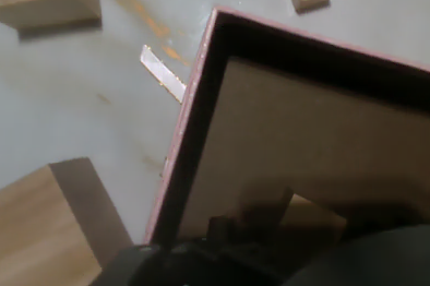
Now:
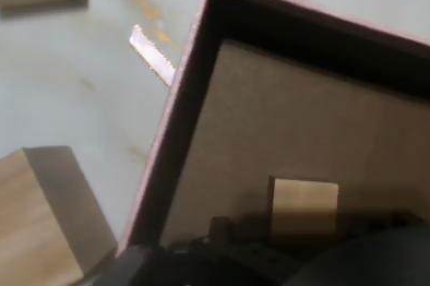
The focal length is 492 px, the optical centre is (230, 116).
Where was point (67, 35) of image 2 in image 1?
[82, 54]
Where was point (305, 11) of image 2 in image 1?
[303, 38]
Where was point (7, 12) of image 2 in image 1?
[25, 34]
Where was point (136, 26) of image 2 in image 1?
[146, 46]
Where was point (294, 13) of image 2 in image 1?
[293, 39]
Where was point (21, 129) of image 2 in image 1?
[43, 143]
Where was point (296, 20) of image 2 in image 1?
[295, 44]
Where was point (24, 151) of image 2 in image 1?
[50, 166]
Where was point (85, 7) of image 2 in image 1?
[99, 27]
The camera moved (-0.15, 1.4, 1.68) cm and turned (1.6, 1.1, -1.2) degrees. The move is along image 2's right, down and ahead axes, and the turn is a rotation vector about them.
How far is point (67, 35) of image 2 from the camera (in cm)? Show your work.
Match in image 1: (82, 54)
Lens distortion: small
Without the rotation = (82, 54) rotated by (-1.6, -1.1, 1.2) degrees = (73, 64)
Shift in y = 64 - 35 = 29 px
Pixels from centre = 64 - 116 = -52 px
Depth = (focal length · move down - pixels from centre · move ahead) / shift = (492 · 1.4 - (-52) · 1.68) / 29 = (688.8 - (-87.36)) / 29 = 776.16 / 29 = 26.8 cm
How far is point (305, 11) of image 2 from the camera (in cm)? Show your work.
Match in image 1: (303, 38)
Lens distortion: small
Without the rotation = (303, 38) rotated by (-1.6, -1.1, 1.2) degrees = (295, 54)
Shift in y = 54 - 11 = 43 px
Pixels from centre = 54 - 116 = -62 px
Depth = (focal length · move down - pixels from centre · move ahead) / shift = (492 · 1.4 - (-62) · 1.68) / 43 = (688.8 - (-104.16)) / 43 = 792.96 / 43 = 18.4 cm
